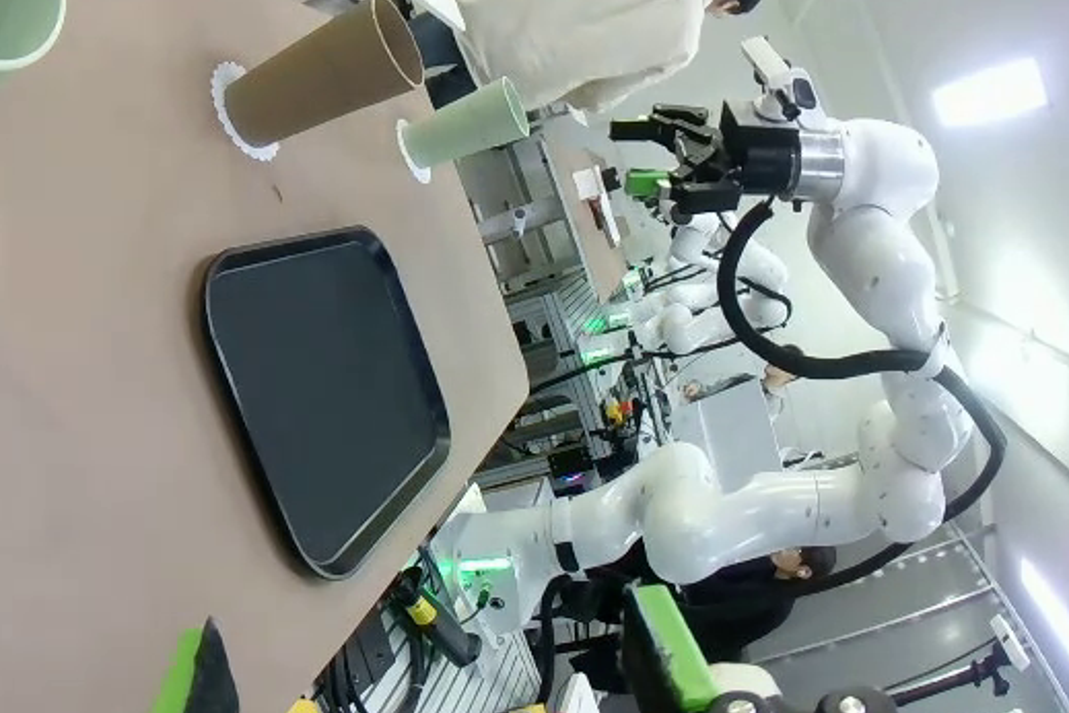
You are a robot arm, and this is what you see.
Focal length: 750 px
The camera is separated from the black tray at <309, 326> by 63.5 cm.
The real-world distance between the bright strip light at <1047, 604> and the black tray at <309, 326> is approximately 408.1 cm.
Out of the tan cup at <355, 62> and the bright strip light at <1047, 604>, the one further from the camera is the bright strip light.
